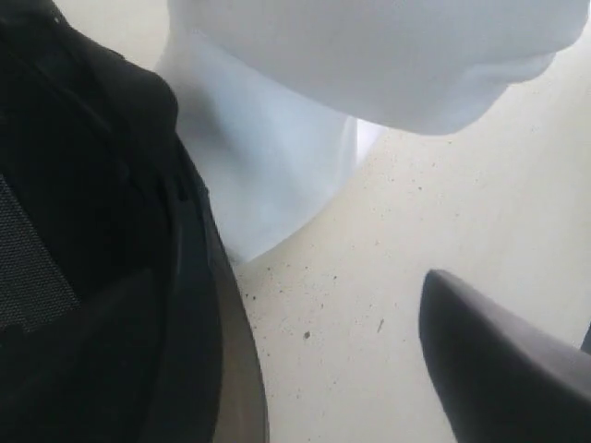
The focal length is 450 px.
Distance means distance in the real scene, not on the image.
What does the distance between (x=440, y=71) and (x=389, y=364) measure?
0.215 meters

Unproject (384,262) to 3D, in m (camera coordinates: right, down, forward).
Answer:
(0.066, 0.045, 0.332)

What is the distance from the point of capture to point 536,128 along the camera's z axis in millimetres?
409

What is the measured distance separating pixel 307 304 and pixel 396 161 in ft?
0.468

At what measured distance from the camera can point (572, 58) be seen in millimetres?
453

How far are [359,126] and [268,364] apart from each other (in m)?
0.164

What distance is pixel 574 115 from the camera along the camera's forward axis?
1.382ft

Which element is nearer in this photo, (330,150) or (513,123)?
(330,150)

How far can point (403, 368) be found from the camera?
0.990 ft

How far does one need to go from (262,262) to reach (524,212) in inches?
8.53

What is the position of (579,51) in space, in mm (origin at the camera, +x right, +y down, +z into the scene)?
(285, -150, 459)

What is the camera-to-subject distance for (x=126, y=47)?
1.253 ft

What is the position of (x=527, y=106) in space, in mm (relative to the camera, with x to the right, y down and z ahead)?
(213, -86, 418)

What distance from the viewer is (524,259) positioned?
1.153ft

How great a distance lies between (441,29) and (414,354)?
0.762 feet

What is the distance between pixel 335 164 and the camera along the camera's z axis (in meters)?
0.282

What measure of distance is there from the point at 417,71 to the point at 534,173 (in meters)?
0.288

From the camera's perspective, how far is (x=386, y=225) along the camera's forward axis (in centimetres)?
34.5

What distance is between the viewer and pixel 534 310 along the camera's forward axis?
33.5 cm
